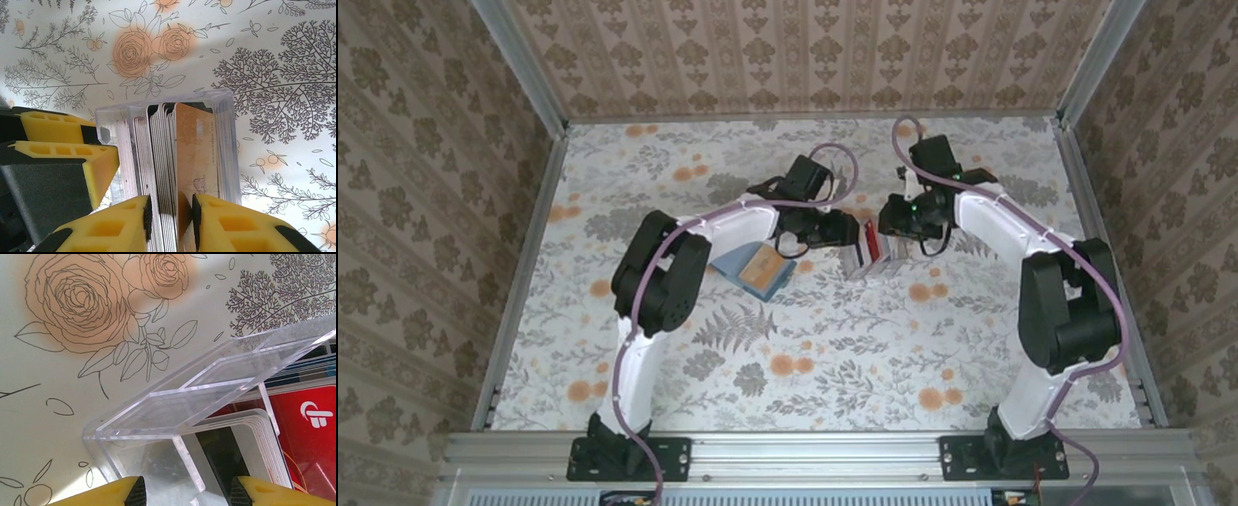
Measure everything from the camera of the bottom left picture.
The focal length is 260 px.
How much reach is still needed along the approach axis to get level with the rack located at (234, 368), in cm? 2.9 cm
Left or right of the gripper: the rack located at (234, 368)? Right
